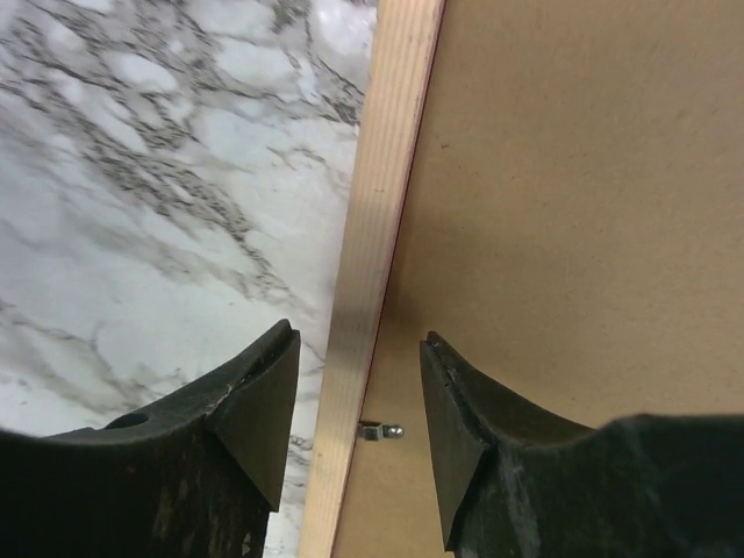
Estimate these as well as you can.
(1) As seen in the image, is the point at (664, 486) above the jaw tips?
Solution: nope
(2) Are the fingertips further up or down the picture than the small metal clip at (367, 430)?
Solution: up
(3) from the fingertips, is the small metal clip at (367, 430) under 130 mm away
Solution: yep
